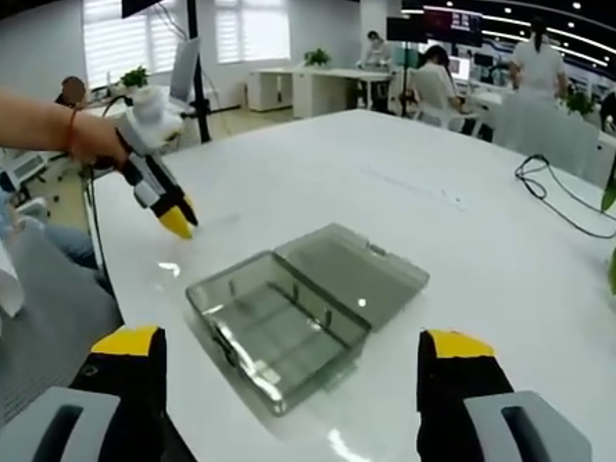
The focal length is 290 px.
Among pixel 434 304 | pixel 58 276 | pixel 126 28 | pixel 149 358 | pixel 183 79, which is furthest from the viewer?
pixel 126 28

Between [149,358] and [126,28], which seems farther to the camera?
[126,28]

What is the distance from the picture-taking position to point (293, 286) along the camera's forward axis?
0.337 metres

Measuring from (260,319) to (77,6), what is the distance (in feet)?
18.323

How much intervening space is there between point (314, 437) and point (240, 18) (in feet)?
19.079

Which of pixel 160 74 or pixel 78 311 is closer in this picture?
pixel 78 311

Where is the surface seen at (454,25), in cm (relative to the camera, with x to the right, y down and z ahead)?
(136.6, -179.6, 192.2)

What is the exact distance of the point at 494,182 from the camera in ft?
2.072

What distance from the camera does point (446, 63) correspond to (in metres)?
1.831

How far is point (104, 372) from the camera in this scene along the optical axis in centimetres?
10.0

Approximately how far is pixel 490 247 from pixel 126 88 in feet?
11.276

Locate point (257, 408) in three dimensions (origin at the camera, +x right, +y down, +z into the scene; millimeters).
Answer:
(-43, 164, 231)

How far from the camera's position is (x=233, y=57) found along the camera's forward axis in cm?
452.7

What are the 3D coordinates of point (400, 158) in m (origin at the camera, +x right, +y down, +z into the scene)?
(0.249, -0.189, 0.744)

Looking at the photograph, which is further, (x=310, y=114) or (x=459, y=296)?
(x=310, y=114)

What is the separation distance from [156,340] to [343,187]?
1.660 feet

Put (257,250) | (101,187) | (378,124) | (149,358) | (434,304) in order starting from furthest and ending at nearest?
(378,124)
(101,187)
(257,250)
(434,304)
(149,358)

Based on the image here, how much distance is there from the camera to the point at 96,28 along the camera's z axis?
291.5cm

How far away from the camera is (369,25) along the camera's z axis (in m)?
5.001

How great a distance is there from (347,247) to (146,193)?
0.878 feet

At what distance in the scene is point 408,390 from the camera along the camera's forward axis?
242mm

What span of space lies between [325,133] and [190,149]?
444mm

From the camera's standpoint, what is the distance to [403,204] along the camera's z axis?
540mm
